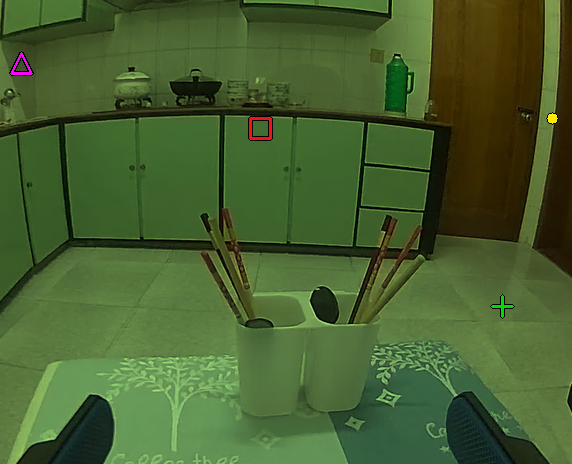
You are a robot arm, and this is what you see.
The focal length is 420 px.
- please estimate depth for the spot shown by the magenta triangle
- 2.27m.
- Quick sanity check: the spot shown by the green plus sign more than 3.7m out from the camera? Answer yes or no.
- No.
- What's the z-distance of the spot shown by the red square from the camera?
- 2.10m.
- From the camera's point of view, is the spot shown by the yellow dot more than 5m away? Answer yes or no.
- No.
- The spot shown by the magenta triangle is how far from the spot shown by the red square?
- 1.81m.
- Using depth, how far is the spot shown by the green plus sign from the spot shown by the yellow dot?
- 1.58m.
